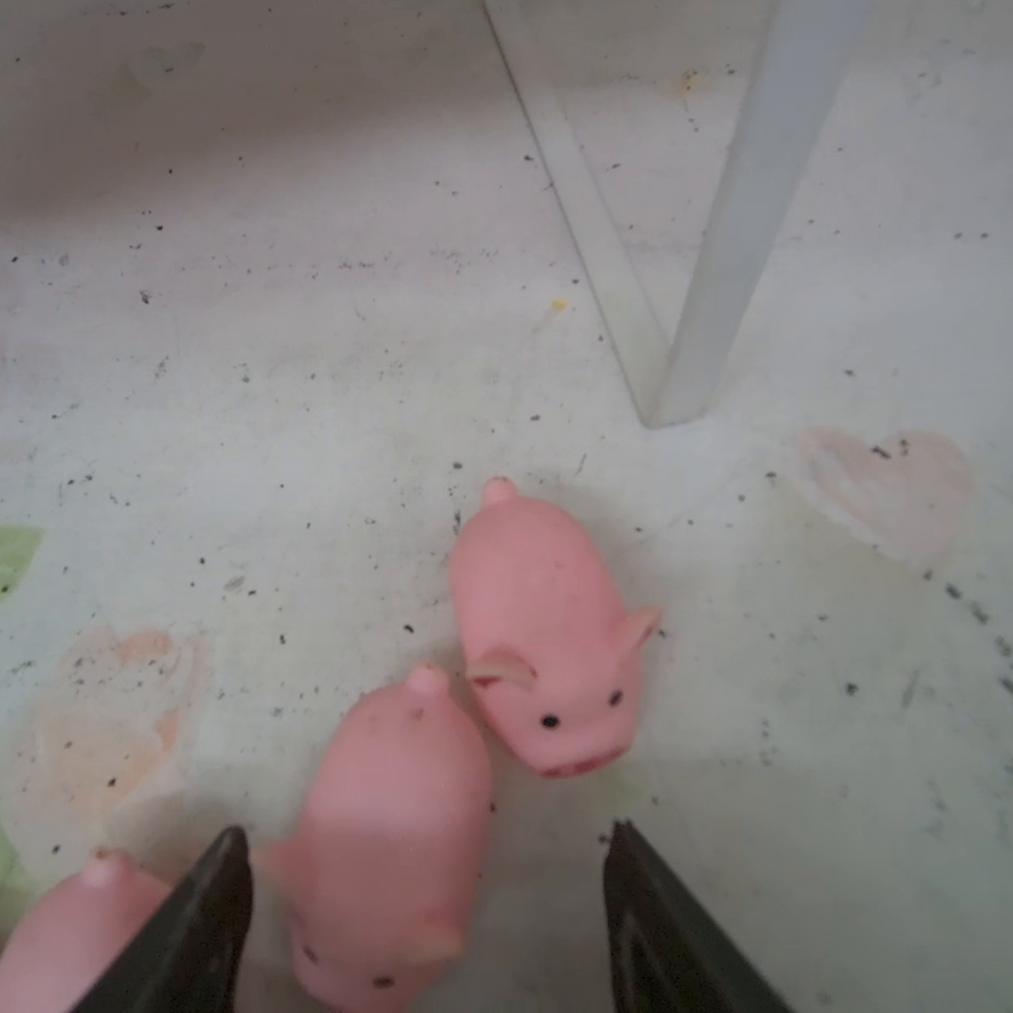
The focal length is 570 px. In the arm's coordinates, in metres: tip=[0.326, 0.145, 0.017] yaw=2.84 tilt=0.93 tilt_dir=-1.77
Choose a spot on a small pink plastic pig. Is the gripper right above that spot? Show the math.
Small pink plastic pig: at (553, 635)
Spot straight below the gripper: (419, 858)
Gap right in the picture ≈ 0.025 m
Gap up in the picture ≈ 0.032 m
Picture right, in the arm's axes = (cos(yaw), sin(yaw)) = (cos(2.84), sin(2.84)) = (-0.955, 0.297)
Picture up, in the arm's axes = (-sin(yaw), cos(yaw)) = (-0.297, -0.955)
Move = gap right · picture right + gap up · picture up = 0.025 · (-0.955, 0.297) + 0.032 · (-0.297, -0.955) = (-0.033, -0.023) m
Goal = tip + move = (0.326, 0.145) + (-0.033, -0.023) = (0.293, 0.122) m
Distance to move = √((-0.033)² + (-0.023)²) = 0.040 m
Lined up (within 0.02 m)? 0.040 ≥ 0.02, so no
